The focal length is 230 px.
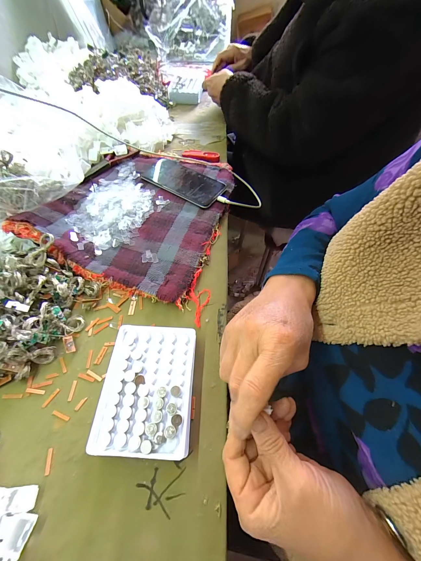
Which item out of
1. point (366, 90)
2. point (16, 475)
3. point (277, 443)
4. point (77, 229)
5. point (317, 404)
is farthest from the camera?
point (366, 90)

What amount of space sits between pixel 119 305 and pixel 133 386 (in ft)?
0.406

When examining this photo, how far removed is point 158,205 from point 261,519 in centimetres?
42.4

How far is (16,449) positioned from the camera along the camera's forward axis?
0.804ft

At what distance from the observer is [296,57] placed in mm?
471

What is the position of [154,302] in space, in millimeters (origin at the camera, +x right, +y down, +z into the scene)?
(-79, 32, 334)

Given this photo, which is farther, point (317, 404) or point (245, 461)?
point (317, 404)

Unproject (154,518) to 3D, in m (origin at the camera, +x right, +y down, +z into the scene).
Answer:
(-0.051, 0.216, 0.214)

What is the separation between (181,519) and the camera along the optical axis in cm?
21.3

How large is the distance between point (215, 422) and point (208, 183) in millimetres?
392

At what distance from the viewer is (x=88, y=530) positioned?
0.209 meters

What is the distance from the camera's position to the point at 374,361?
8.50 inches

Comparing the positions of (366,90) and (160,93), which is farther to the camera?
(160,93)

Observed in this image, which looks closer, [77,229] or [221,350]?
[221,350]

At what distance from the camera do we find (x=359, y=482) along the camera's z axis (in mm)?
230

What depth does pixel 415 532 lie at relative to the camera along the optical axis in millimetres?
156

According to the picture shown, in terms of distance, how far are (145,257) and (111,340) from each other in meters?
0.130

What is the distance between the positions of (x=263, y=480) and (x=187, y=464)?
0.270ft

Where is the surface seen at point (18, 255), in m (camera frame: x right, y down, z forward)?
(-0.281, -0.036, 0.343)

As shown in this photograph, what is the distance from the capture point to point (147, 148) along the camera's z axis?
0.541 meters

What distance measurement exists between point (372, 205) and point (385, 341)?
117mm

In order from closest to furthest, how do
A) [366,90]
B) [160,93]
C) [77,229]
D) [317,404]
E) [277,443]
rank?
[277,443]
[317,404]
[77,229]
[366,90]
[160,93]

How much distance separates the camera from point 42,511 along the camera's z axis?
217mm
